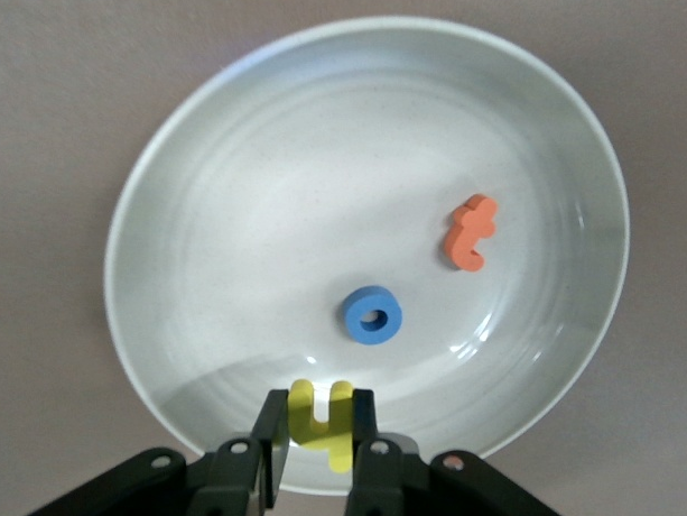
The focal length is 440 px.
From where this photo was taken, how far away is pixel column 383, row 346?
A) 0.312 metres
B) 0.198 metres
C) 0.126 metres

B) 0.198 metres

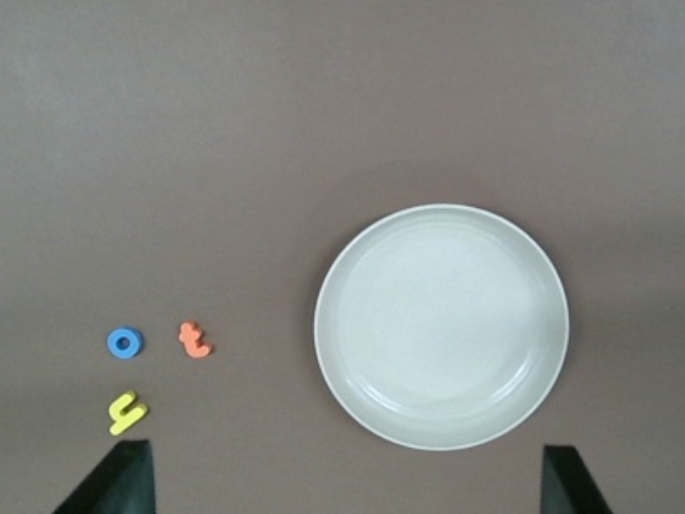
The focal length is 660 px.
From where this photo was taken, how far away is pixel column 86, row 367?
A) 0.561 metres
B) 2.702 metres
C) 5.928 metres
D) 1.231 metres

A) 0.561 metres

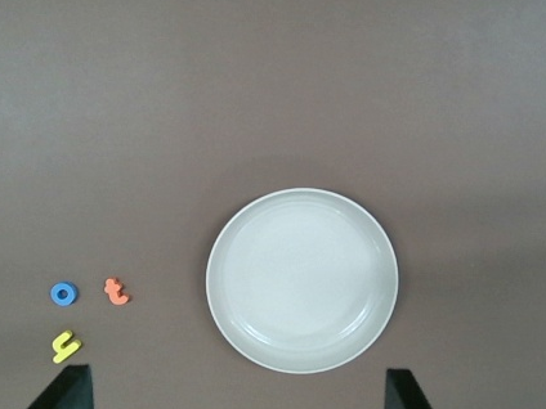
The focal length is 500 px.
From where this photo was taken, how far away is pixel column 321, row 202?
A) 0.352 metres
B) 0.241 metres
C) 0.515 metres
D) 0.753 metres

C) 0.515 metres

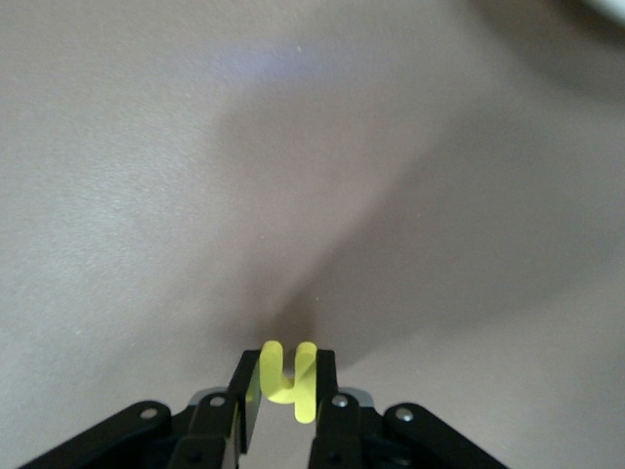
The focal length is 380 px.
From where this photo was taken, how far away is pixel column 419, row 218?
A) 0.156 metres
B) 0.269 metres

A) 0.156 metres

